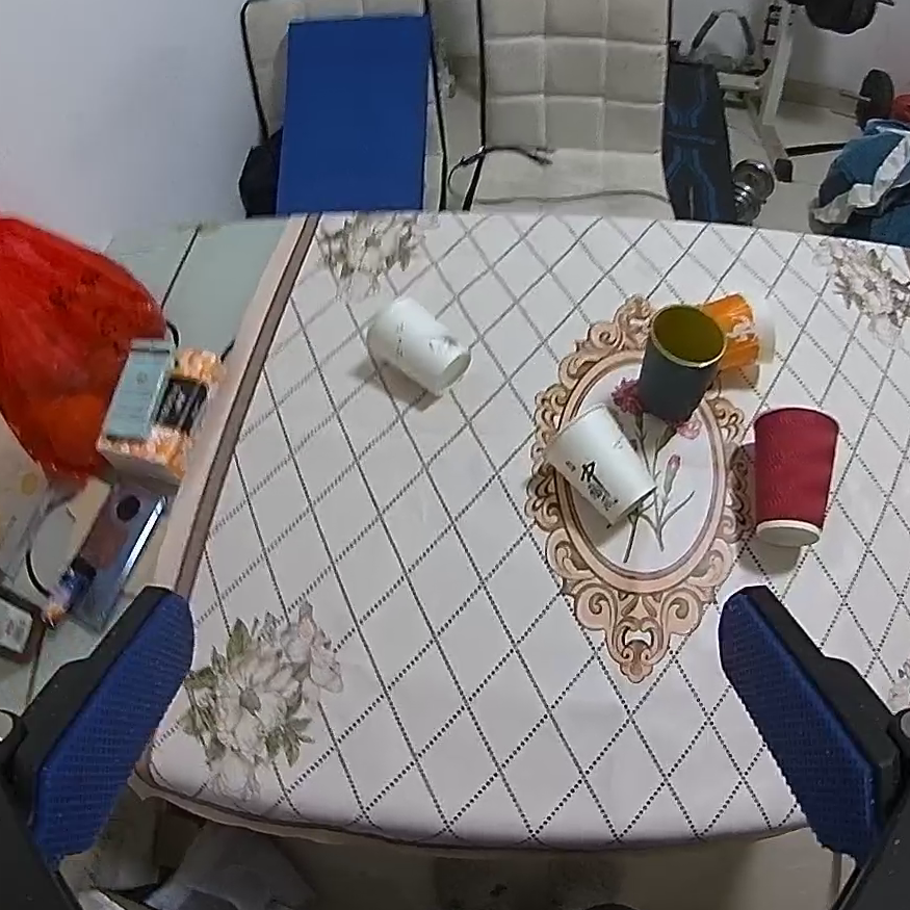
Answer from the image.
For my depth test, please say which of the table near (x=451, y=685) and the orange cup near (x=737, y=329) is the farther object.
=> the orange cup
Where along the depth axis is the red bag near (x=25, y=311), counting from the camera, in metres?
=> 0.536 m
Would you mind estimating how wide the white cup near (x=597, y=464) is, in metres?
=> 0.064 m
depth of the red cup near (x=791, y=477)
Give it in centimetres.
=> 49.3 cm
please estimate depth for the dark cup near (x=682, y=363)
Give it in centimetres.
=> 52.1 cm
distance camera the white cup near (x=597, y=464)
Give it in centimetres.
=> 52.6 cm
